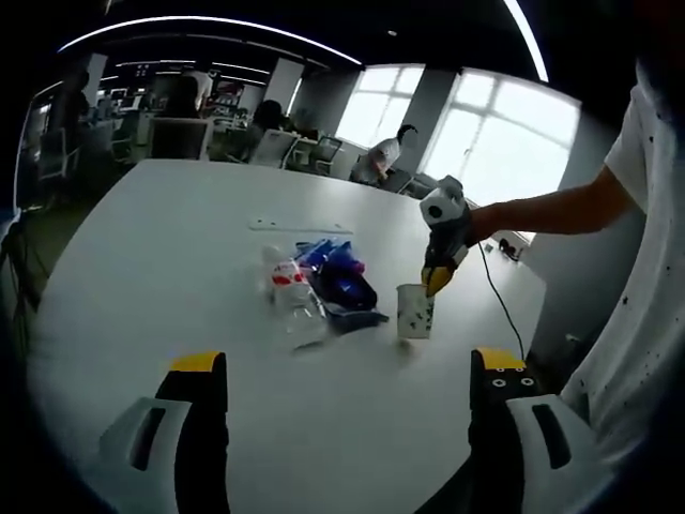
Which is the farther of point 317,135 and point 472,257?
point 317,135

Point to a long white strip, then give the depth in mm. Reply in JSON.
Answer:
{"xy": [301, 226], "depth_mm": 566}

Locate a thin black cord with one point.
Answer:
(499, 297)

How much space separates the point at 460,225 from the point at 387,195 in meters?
1.040

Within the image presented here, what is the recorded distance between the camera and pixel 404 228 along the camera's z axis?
33.96 inches

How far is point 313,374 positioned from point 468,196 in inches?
105.06

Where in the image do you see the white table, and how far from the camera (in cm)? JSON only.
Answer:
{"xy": [171, 257], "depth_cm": 30.0}

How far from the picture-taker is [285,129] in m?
3.199

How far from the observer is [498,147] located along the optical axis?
1936mm

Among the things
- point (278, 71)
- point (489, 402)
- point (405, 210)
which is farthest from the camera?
point (278, 71)

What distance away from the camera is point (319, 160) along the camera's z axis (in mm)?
2860

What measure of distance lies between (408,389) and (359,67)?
5.408m

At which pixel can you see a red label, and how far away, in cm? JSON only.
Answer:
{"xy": [285, 281], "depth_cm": 29.3}

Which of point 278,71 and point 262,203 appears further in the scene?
point 278,71

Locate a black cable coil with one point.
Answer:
[349,289]

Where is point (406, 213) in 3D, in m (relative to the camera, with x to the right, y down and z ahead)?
(0.290, -0.212, 1.100)

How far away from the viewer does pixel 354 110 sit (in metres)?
3.844

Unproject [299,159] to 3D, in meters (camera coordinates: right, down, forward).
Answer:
(-0.743, -1.454, 3.128)

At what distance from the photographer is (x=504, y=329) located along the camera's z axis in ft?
1.594

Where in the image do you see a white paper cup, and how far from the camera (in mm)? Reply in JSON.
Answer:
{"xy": [414, 312], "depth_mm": 324}

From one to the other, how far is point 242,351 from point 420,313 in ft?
0.828

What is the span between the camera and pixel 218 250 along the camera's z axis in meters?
0.368

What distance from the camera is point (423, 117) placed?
2608 millimetres
